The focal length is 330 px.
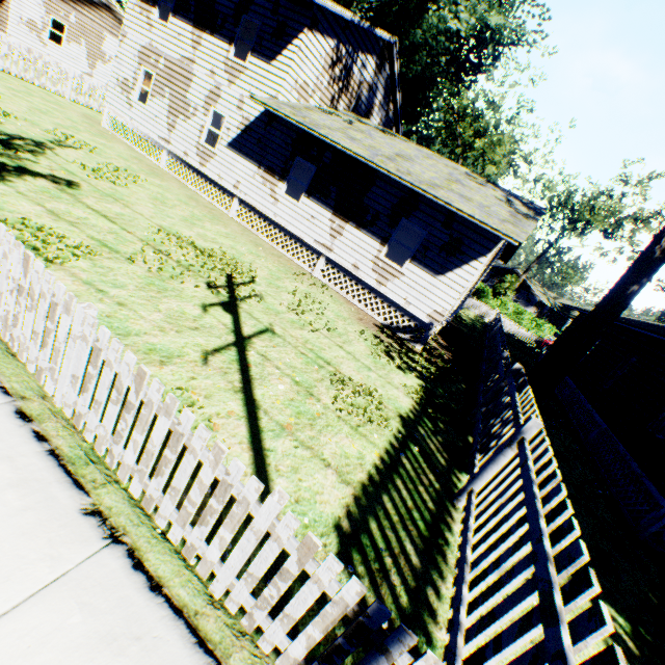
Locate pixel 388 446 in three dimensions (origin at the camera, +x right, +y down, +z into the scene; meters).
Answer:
(1.01, 2.06, 6.02)

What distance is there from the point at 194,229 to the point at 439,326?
8.92 metres

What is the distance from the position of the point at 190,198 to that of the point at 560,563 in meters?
15.8

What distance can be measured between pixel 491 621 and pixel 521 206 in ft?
45.1

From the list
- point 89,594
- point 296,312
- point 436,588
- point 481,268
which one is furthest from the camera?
point 481,268

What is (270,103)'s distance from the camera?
480 inches

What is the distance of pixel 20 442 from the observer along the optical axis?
9.87 ft

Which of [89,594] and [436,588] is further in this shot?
[436,588]

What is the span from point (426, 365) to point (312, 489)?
7645mm

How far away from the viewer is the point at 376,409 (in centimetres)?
689

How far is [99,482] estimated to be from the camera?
3.04 m

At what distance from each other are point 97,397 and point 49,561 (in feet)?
4.28

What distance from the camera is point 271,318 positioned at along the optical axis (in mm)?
8125

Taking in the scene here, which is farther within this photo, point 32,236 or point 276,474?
point 32,236

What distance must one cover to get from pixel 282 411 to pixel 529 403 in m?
4.36

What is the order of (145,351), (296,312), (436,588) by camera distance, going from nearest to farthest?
1. (436,588)
2. (145,351)
3. (296,312)

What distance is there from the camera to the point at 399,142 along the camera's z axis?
48.4 feet

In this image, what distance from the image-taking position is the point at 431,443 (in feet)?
22.7

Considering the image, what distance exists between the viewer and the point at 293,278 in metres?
11.8

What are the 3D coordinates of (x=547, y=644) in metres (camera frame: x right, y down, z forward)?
(1.44, 2.09, 2.23)

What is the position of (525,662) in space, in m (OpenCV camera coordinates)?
(1.38, 2.36, 2.38)

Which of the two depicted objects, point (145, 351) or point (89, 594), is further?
point (145, 351)

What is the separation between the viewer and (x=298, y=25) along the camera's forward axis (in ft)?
40.3
